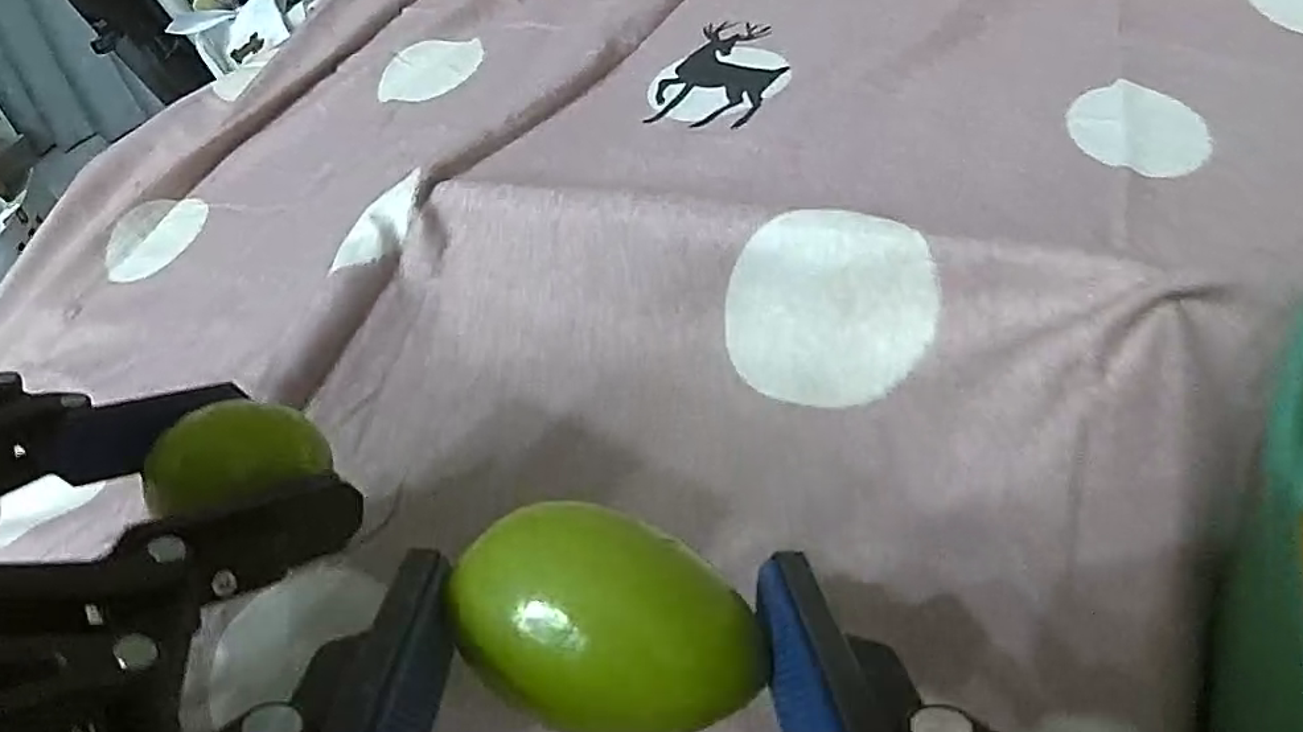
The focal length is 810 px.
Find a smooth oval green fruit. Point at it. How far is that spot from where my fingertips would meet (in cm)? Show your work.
Where the fingertips would meet: at (621, 593), depth ≈ 12.9 cm
Smooth oval green fruit: at (583, 616), depth ≈ 10.0 cm
Forward = object depth - fingertip depth = 10.0 - 12.9 = -2.9 cm
Right of the fingertips ≈ -0.5 cm
Down from the fingertips ≈ -0.5 cm
Total distance = √(forward² + right² + down²) = √((-2.9)² + (-0.5)² + (-0.5)²) = 3.0 cm
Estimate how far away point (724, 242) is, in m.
0.260
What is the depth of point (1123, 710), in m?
0.129
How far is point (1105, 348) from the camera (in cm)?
19.4
